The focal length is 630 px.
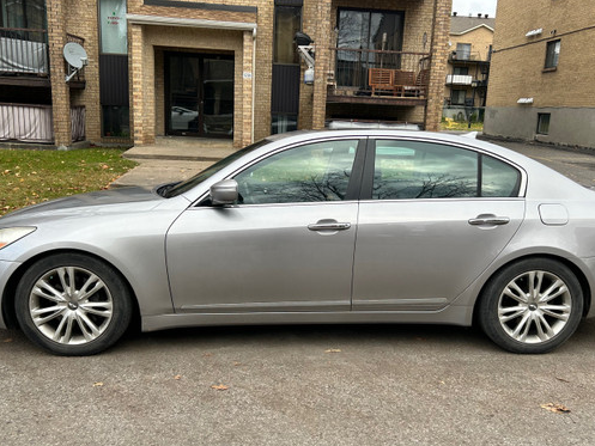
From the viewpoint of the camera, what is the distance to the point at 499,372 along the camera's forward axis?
4.09 metres

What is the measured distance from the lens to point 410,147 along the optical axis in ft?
14.7

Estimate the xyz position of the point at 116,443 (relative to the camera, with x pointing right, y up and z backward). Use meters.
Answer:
(-0.91, -1.11, -3.12)

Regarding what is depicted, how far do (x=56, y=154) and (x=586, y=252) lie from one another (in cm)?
1347

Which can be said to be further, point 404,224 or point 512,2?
point 512,2

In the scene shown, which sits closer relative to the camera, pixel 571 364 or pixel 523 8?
pixel 571 364

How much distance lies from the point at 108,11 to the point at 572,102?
55.5ft

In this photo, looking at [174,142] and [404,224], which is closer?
[404,224]

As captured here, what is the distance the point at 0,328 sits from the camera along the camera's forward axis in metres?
4.34

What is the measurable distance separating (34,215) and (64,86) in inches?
516

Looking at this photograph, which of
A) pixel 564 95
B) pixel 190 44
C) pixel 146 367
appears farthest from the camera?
pixel 564 95

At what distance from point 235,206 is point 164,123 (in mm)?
14968

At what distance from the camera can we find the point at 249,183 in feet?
14.3

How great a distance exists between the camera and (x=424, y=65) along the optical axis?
60.1 feet

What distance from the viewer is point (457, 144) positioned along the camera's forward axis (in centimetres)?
453

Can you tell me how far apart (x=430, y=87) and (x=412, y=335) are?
13561 mm

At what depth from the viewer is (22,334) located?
4702 millimetres

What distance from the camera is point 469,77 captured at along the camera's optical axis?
61.1 metres

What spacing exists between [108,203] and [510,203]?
2829 millimetres

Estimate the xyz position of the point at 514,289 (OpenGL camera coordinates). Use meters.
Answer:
(1.54, -0.47, -4.38)

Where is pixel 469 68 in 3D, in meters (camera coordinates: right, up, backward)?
(17.66, 15.79, -64.26)

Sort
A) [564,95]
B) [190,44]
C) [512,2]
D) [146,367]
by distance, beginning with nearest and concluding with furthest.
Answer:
[146,367] → [190,44] → [564,95] → [512,2]

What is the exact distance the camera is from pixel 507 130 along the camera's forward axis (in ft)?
99.4
